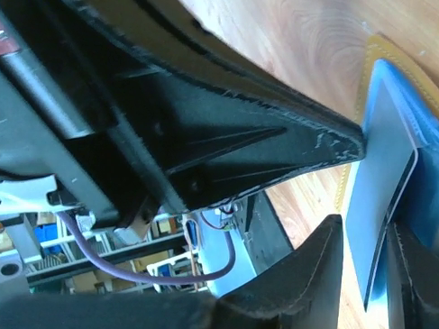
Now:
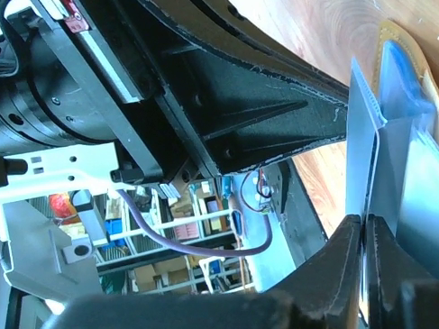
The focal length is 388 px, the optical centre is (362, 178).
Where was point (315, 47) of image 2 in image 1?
[287, 62]
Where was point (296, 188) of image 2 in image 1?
[263, 207]
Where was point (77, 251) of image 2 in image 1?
[4, 270]
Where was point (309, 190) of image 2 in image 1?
[279, 212]
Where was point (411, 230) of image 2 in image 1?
hidden
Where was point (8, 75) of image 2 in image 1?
out of view
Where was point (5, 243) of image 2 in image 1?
out of view
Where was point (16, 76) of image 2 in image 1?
out of view
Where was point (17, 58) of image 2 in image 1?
out of view
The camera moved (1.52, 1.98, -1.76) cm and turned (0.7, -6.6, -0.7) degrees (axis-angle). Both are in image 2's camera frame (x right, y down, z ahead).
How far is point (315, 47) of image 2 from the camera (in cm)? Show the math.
Same point in image 1: (287, 62)
Lens distortion: small
With the camera's turn undone = (287, 62) rotated by (-0.7, 6.6, 0.7) degrees = (334, 68)
Parallax in y = 68 - 47 = 21 px
Pixels from centre = 68 - 178 = -110 px
Depth = (focal length * move down - pixels from centre * move ahead) / parallax = (388 * 1.98 - (-110) * (-1.76)) / 21 = (768.24 - 193.6) / 21 = 574.64 / 21 = 27.4 cm
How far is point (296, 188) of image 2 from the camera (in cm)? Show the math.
Same point in image 1: (263, 207)
Lens distortion: small
With the camera's turn undone = (263, 207) rotated by (-0.7, 6.6, 0.7) degrees = (309, 210)
Parallax in y = 210 - 188 = 22 px
Pixels from centre = 210 - 178 = 32 px
Depth = (focal length * move down - pixels from centre * move ahead) / parallax = (388 * 1.98 - 32 * (-1.76)) / 22 = (768.24 - (-56.32)) / 22 = 824.56 / 22 = 37.5 cm
